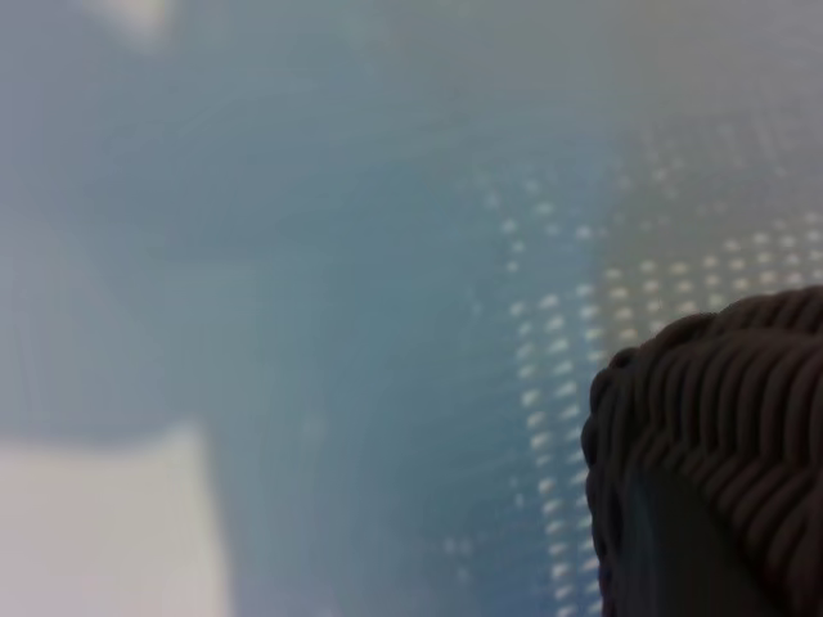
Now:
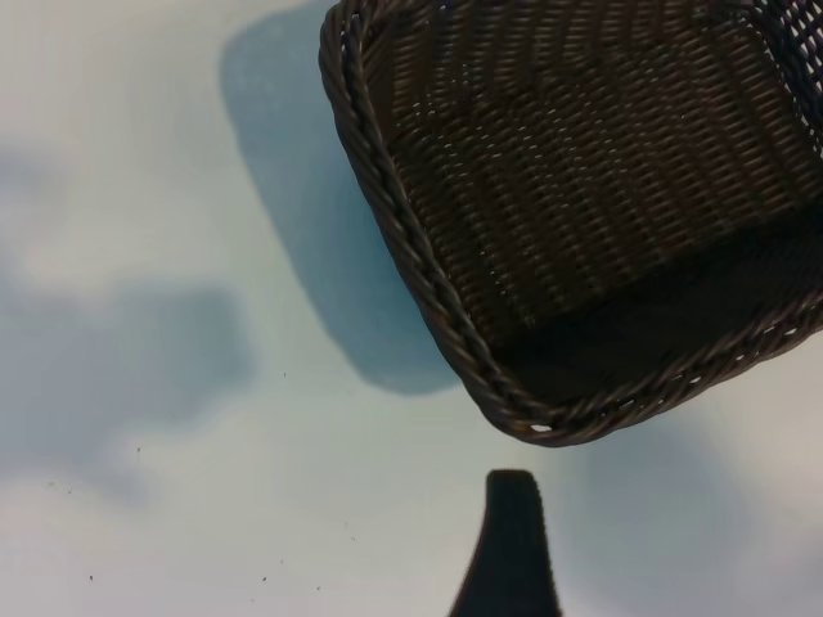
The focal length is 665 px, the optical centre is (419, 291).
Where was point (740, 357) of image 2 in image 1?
out of view
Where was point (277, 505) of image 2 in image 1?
out of view
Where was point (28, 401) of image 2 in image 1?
out of view
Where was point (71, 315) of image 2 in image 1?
out of view
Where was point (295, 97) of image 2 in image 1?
[353, 84]
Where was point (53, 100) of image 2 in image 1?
out of view
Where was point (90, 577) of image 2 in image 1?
out of view
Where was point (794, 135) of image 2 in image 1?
out of view
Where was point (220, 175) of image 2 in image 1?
[109, 250]
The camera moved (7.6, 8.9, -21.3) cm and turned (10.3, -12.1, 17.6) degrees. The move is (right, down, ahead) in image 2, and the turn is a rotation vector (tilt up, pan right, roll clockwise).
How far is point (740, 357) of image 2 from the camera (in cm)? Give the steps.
Match in image 1: out of view, so can't triangulate
Estimated depth ≈ 25.8 cm
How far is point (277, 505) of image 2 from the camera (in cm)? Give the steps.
Match in image 1: out of view, so can't triangulate
Estimated depth ≈ 31.2 cm
